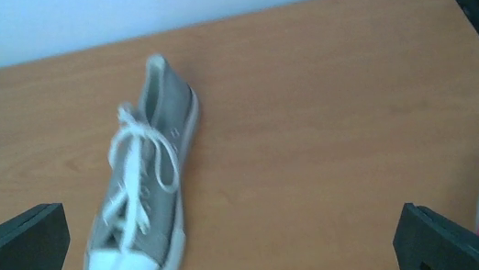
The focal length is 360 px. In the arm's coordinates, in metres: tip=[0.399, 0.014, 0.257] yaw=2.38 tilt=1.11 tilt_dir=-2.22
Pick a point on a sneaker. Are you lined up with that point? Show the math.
Sneaker: at (138, 238)
Spot straight below the gripper: below the image
Error right in the image ≈ -0.122 m
Error up in the image ≈ 0.057 m
Image right, in the arm's axes = (cos(yaw), sin(yaw)) = (cos(2.38), sin(2.38)) = (-0.724, 0.690)
Image up, in the arm's axes = (-sin(yaw), cos(yaw)) = (-0.690, -0.724)
Move = error right * image right + error up * image up = -0.122 * (-0.724, 0.690) + 0.057 * (-0.690, -0.724) = (0.049, -0.125) m
New position = tip + move = (0.399, 0.014) + (0.049, -0.125) = (0.448, -0.111) m
Length of the move = sqrt(0.049^2 + (-0.125)^2) = 0.134 m
Lined up (within 0.02 m)? 0.134 >= 0.02, so no
